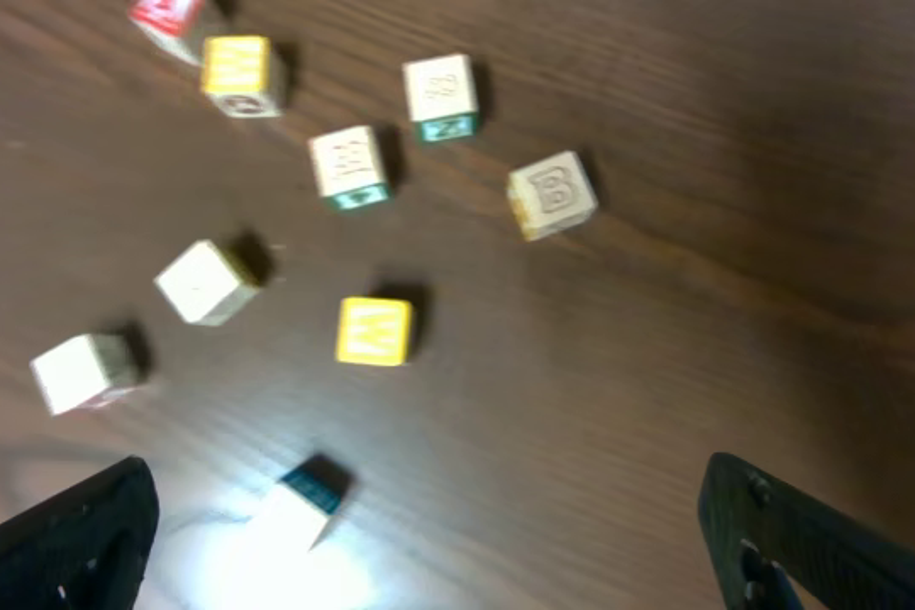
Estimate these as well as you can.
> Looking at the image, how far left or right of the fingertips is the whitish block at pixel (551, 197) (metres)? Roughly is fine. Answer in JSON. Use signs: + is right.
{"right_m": 0.06}
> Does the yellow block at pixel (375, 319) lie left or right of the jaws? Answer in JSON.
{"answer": "left"}
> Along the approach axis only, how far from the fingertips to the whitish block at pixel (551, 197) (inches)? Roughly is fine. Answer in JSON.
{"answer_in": 7}
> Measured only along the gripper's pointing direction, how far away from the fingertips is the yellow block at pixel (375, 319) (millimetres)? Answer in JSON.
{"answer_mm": 158}
